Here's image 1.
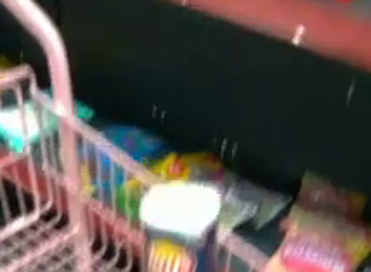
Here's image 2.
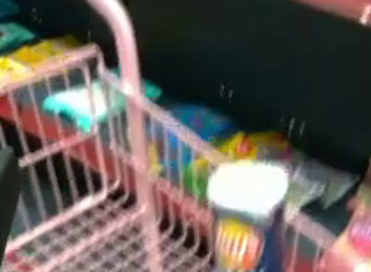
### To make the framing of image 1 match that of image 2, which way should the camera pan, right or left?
Left.

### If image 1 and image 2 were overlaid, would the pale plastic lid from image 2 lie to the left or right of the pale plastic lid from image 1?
Right.

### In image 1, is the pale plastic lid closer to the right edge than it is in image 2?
No.

